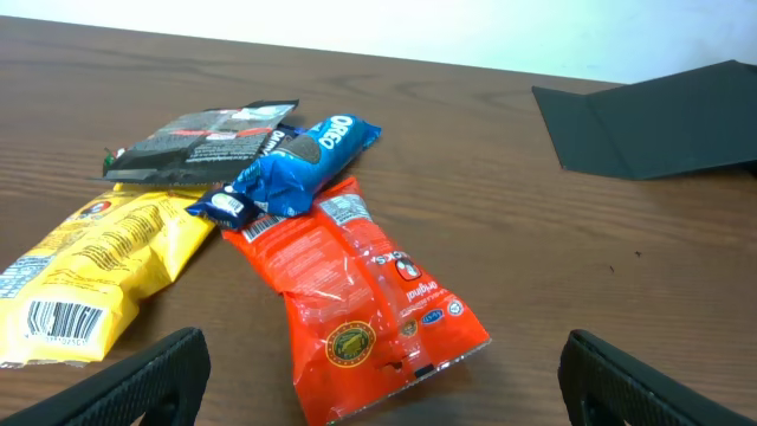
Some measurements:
- Does this frame include the red packet?
- yes
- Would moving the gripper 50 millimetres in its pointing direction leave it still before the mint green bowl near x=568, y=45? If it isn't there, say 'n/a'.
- n/a
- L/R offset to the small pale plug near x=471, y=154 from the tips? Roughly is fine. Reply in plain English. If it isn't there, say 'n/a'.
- n/a
